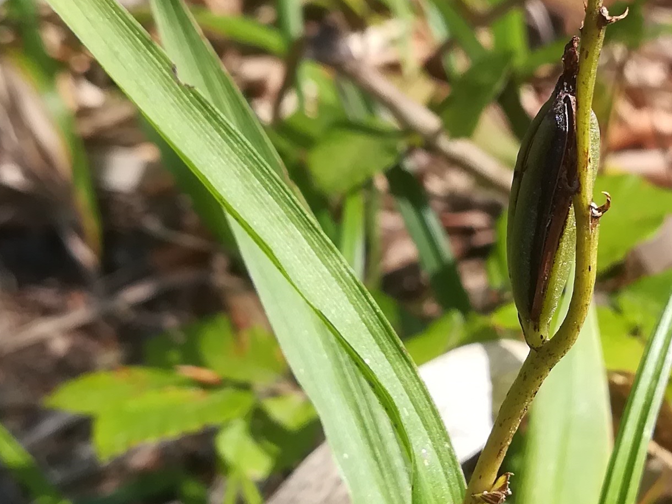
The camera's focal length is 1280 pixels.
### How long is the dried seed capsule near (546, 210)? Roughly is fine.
0.02 m

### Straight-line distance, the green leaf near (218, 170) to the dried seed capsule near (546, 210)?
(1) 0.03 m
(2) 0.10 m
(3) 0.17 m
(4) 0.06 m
(1) 0.03 m

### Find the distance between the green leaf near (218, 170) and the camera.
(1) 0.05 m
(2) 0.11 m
(2) 0.11 m

